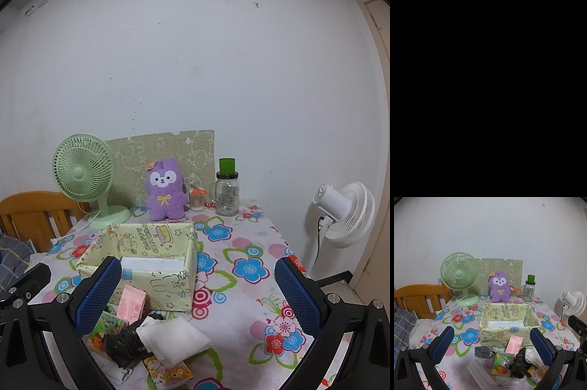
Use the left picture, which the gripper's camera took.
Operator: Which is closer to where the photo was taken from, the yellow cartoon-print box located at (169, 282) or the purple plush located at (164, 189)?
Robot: The yellow cartoon-print box is nearer.
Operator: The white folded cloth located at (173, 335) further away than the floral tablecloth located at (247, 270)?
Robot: No
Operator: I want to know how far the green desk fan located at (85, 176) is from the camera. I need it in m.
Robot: The green desk fan located at (85, 176) sits about 0.475 metres away.
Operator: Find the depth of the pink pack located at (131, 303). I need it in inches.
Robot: Depth: 9.3 inches.
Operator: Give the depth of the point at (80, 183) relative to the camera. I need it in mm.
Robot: The camera is 479 millimetres from the point at (80, 183).
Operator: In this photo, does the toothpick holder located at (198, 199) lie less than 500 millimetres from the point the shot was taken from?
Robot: No
